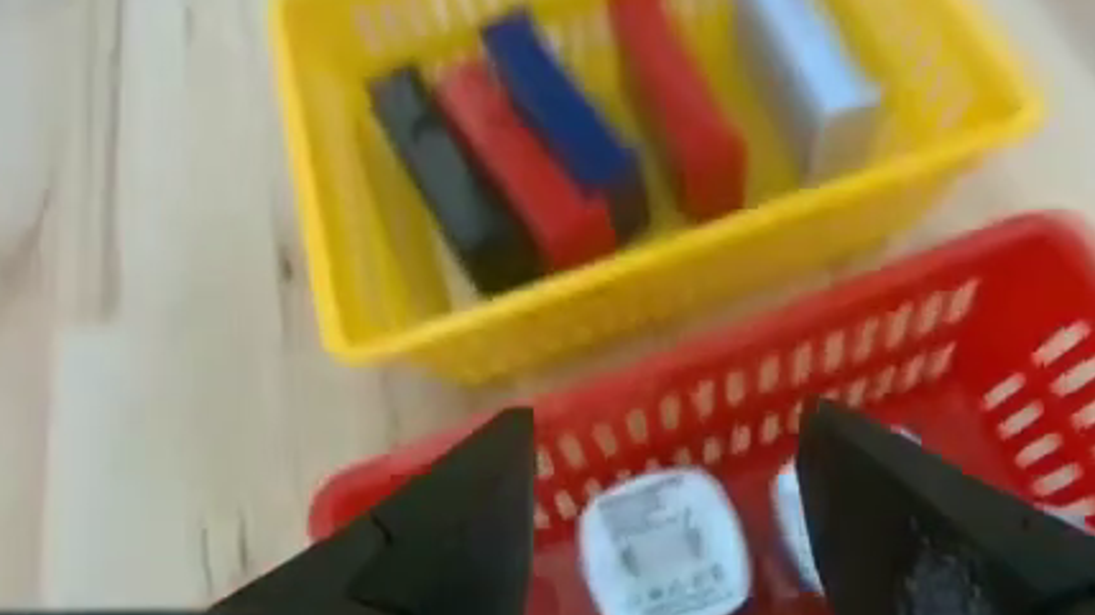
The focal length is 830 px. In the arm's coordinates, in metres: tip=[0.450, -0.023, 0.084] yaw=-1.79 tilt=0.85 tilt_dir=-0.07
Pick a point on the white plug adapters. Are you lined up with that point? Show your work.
White plug adapters: at (652, 552)
Spot straight below the gripper: (704, 525)
Gap right in the picture ~ -0.010 m
Gap up in the picture ~ -0.004 m
Picture right, in the arm's axes = (cos(yaw), sin(yaw)) = (cos(-1.79), sin(-1.79)) = (-0.217, -0.976)
Picture up, in the arm's axes = (-sin(yaw), cos(yaw)) = (0.976, -0.217)
Move = gap right * picture right + gap up * picture up = -0.010 * (-0.217, -0.976) + (-0.004) * (0.976, -0.217) = (-0.002, 0.011) m
Goal = tip + move = (0.450, -0.023) + (-0.002, 0.011) = (0.448, -0.012) m
Length of the move = sqrt((-0.002)**2 + 0.011**2) = 0.011 m
Lined up (within 0.02 m)? 0.011 < 0.02, so yes
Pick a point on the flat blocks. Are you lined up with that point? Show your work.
Flat blocks: at (562, 103)
Spot straight below the gripper: (704, 525)
Gap right in the picture ~ -0.029 m
Gap up in the picture ~ 0.106 m
Picture right, in the arm's axes = (cos(yaw), sin(yaw)) = (cos(-1.79), sin(-1.79)) = (-0.217, -0.976)
Picture up, in the arm's axes = (-sin(yaw), cos(yaw)) = (0.976, -0.217)
Move = gap right * picture right + gap up * picture up = -0.029 * (-0.217, -0.976) + 0.106 * (0.976, -0.217) = (0.110, 0.005) m
Goal = tip + move = (0.450, -0.023) + (0.110, 0.005) = (0.560, -0.018) m
Length of the move = sqrt(0.110**2 + 0.005**2) = 0.110 m
Lined up (within 0.02 m)? 0.110 >= 0.02, so no
